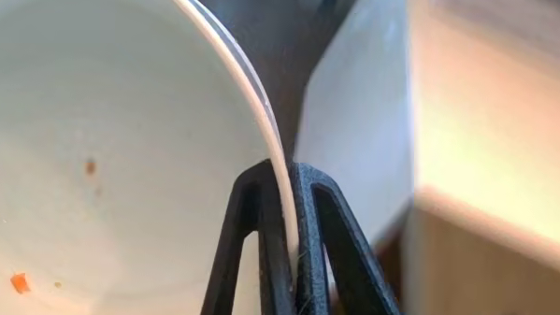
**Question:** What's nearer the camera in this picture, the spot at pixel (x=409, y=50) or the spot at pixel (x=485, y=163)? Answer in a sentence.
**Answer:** Of the spot at pixel (x=409, y=50) and the spot at pixel (x=485, y=163), the lower depth value goes to the spot at pixel (x=485, y=163).

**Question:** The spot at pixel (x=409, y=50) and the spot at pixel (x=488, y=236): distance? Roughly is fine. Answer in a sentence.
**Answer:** The distance of the spot at pixel (x=409, y=50) from the spot at pixel (x=488, y=236) is about 32 cm.

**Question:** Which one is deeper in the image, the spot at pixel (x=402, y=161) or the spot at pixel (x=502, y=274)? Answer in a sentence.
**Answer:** Of the spot at pixel (x=502, y=274) and the spot at pixel (x=402, y=161), the more remote from the camera is the spot at pixel (x=402, y=161).

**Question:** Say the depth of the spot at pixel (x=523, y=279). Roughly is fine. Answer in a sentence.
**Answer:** The spot at pixel (x=523, y=279) is at a depth of 52 cm.

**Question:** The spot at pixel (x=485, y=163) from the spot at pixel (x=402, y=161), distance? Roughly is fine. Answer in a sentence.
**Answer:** From the spot at pixel (x=485, y=163) to the spot at pixel (x=402, y=161) it is 10 cm.

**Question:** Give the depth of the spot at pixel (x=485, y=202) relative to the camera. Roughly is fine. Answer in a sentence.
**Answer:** The spot at pixel (x=485, y=202) sits 60 cm from the camera.

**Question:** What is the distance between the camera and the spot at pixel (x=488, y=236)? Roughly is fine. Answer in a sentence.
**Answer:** The photo places the spot at pixel (x=488, y=236) at a depth of 55 cm.

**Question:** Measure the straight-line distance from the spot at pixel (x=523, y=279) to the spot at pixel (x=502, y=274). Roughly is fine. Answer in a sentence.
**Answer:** Between the spot at pixel (x=523, y=279) and the spot at pixel (x=502, y=274), the distance is 2 cm.

